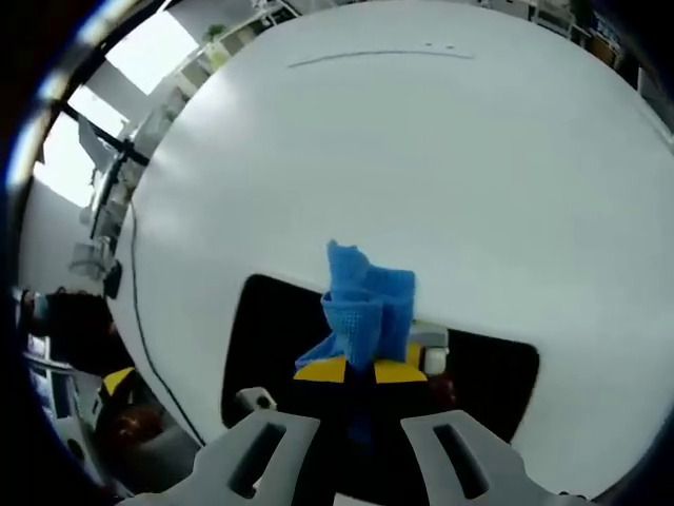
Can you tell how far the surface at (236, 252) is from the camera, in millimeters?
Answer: 188
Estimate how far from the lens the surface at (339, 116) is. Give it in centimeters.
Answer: 19.7
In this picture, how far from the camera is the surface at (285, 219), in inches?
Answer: 7.1
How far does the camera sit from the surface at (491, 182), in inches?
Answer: 5.5
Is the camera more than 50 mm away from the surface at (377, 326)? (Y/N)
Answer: Y
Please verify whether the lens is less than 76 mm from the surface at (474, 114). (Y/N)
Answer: N
